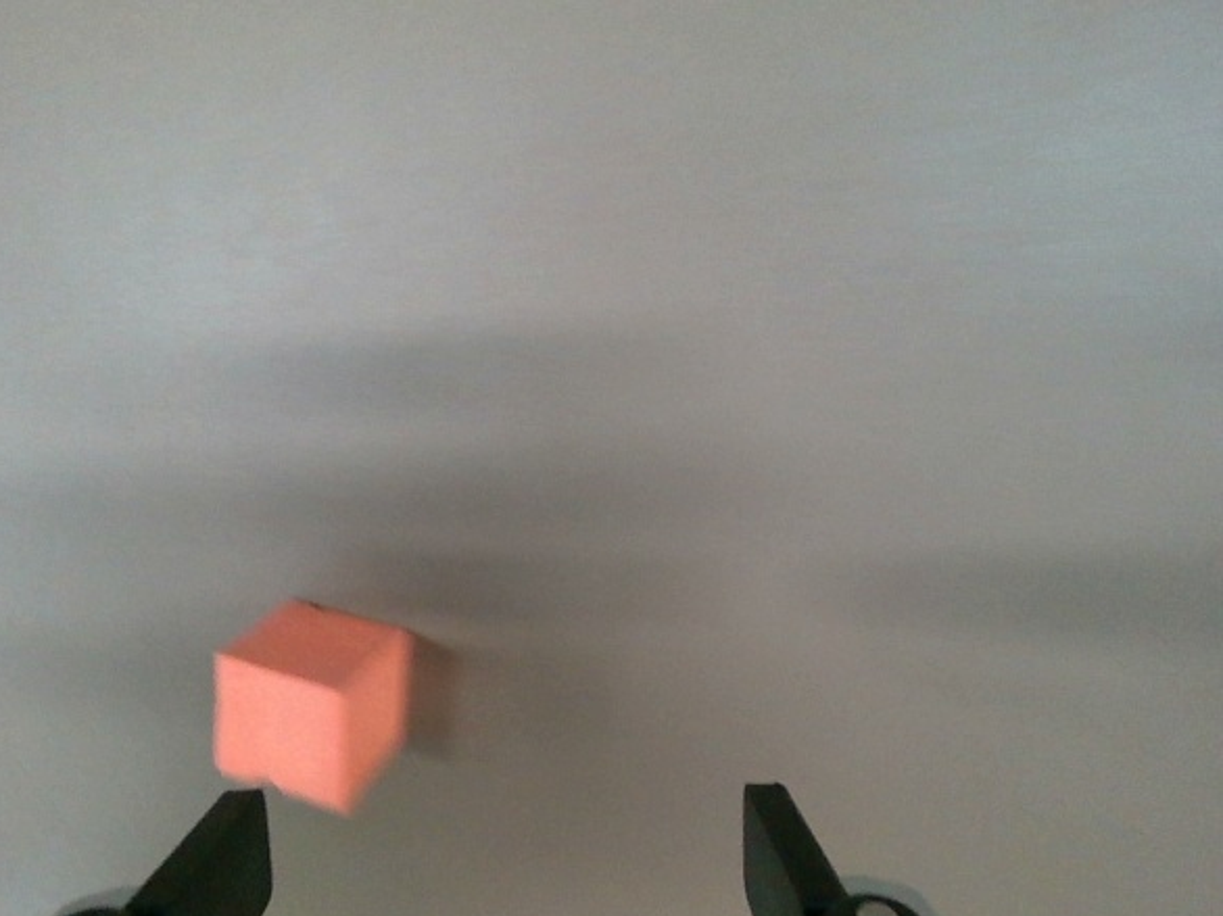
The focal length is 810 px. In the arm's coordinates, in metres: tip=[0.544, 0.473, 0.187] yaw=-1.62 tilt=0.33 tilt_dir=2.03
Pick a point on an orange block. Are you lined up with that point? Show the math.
Orange block: pixel (312, 704)
Spot straight below the gripper: (660, 526)
Offset right in the picture ≈ -0.125 m
Offset up in the picture ≈ -0.060 m
Picture right, in the arm's axes = (cos(yaw), sin(yaw)) = (cos(-1.62), sin(-1.62)) = (-0.049, -0.999)
Picture up, in the arm's axes = (-sin(yaw), cos(yaw)) = (0.999, -0.049)
Move = offset right * picture right + offset up * picture up = -0.125 * (-0.049, -0.999) + (-0.060) * (0.999, -0.049) = (-0.054, 0.128) m
Target = tip + move = (0.544, 0.473) + (-0.054, 0.128) = (0.490, 0.601) m
Distance to move = sqrt((-0.054)^2 + 0.128^2) = 0.139 m
Lined up (within 0.02 m)? 0.139 >= 0.02, so no
